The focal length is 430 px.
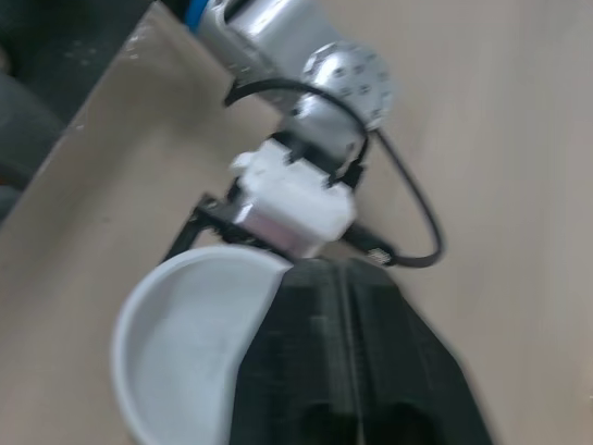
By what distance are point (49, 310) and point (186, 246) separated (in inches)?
3.47

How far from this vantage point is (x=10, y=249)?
0.24 m

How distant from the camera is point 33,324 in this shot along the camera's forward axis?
0.23 meters

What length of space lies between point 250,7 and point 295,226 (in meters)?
0.14

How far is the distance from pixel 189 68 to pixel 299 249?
20.8 centimetres

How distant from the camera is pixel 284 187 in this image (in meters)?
0.17

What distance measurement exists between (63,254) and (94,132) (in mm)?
84

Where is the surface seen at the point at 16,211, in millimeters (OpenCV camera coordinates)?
(-163, -6, 245)

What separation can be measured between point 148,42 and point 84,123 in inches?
3.21

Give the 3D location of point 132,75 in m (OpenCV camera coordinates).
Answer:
(-0.116, -0.104, 0.301)

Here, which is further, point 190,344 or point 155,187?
point 155,187

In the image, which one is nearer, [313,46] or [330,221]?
[330,221]

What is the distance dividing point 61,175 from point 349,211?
0.19 meters

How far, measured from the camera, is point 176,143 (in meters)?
0.29

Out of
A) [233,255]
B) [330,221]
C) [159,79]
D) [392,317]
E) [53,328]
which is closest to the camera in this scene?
[392,317]

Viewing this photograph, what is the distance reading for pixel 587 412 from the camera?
34.1 cm

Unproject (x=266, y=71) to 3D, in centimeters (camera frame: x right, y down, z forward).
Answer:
(-1.7, -8.5, 24.1)

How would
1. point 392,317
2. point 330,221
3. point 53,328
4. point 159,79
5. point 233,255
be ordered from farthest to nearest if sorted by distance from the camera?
point 159,79 → point 53,328 → point 330,221 → point 233,255 → point 392,317

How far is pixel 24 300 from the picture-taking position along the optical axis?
23.0 centimetres

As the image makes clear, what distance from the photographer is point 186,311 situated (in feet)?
0.39

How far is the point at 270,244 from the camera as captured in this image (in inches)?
6.80

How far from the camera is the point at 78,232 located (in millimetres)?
252

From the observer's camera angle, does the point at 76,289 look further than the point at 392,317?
Yes
